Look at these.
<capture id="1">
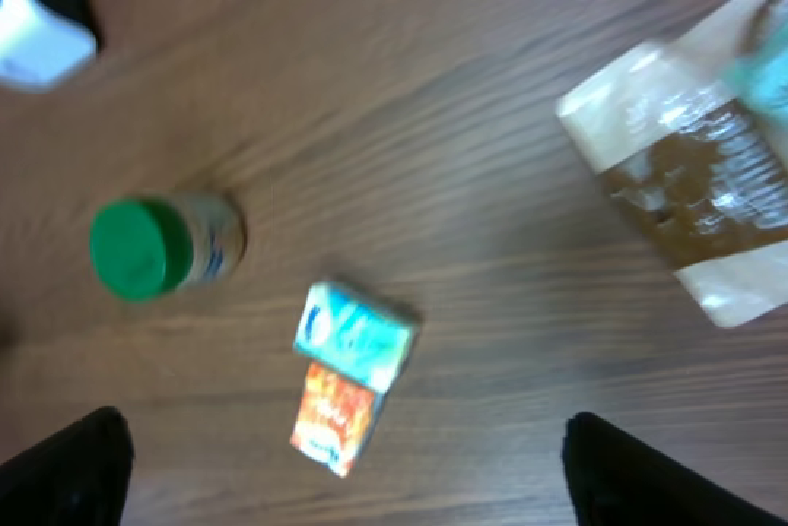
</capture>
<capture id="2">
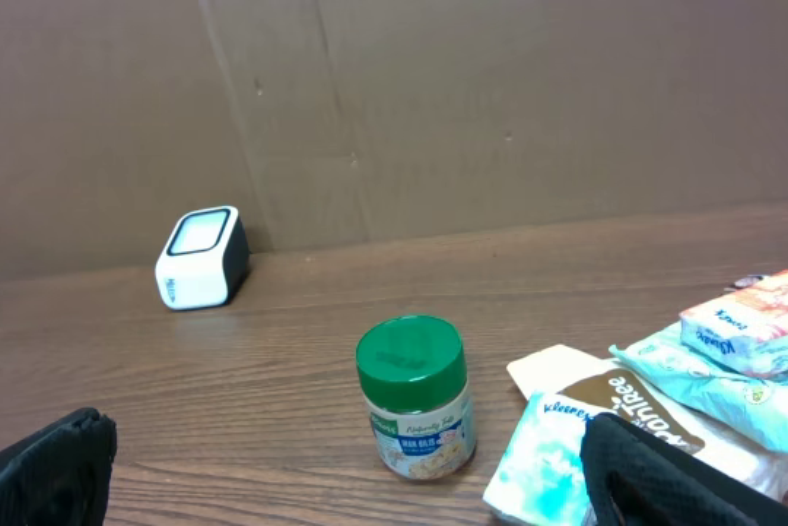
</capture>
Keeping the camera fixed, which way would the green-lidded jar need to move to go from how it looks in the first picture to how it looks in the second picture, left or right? right
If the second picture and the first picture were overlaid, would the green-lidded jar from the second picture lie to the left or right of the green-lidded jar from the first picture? right
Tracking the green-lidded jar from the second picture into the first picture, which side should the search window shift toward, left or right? left
